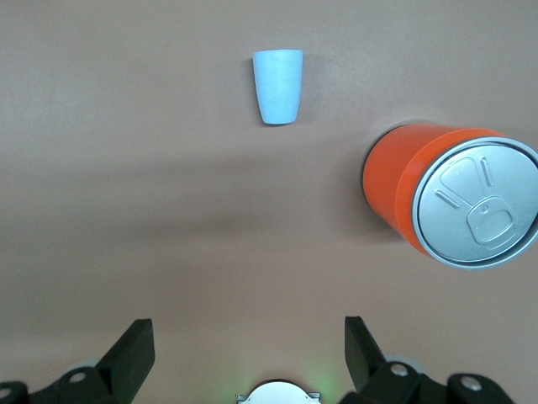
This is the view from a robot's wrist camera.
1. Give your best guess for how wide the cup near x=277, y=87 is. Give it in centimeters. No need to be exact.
7 cm
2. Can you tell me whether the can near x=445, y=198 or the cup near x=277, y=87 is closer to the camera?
the can
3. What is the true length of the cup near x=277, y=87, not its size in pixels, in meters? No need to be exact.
0.11 m
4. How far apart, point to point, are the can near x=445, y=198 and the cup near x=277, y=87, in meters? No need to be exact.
0.28 m
